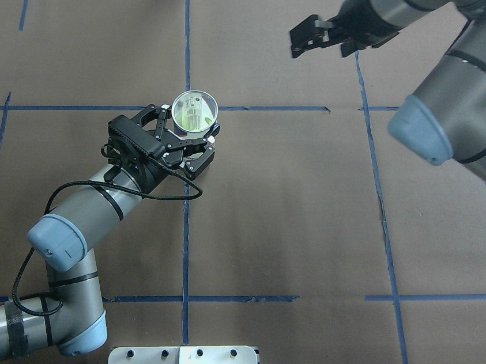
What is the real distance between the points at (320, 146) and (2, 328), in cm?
66.9
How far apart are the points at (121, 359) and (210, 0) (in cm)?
82.0
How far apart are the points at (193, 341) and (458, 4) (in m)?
0.64
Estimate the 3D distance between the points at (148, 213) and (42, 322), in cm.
29.5
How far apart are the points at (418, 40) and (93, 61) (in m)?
0.77
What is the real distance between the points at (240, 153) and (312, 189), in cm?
16.7
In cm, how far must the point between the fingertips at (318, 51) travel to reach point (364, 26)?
15.5
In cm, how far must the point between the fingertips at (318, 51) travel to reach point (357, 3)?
15.8
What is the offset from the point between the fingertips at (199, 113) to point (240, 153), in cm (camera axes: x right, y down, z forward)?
8.8, 6.7, 17.0
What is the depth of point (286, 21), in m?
0.98
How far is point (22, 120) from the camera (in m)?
0.89
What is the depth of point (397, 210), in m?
0.82
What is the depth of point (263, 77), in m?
0.93
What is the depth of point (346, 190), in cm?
83.2
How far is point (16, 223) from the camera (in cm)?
79.8
